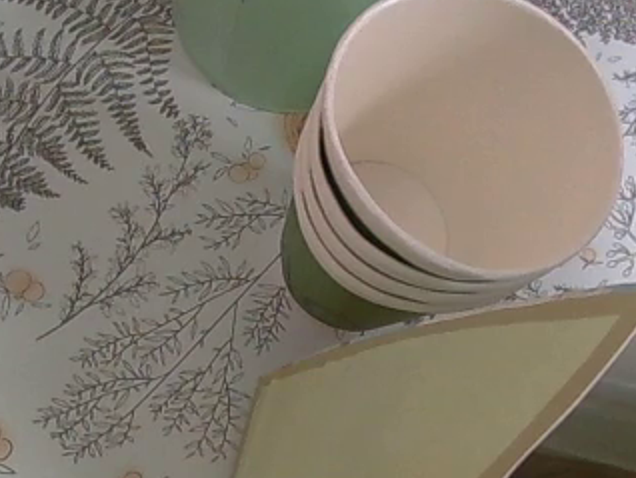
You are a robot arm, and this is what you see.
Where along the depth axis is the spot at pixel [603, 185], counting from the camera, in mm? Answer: 220 mm.
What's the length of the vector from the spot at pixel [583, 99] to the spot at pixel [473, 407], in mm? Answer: 164 mm.
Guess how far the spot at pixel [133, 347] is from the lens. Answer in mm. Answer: 330 mm.
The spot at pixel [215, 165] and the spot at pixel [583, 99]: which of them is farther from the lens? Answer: The spot at pixel [215, 165].
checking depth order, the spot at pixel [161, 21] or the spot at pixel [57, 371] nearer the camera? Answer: The spot at pixel [57, 371].
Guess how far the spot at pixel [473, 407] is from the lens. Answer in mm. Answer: 91 mm.
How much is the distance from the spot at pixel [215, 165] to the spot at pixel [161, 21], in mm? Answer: 76 mm.
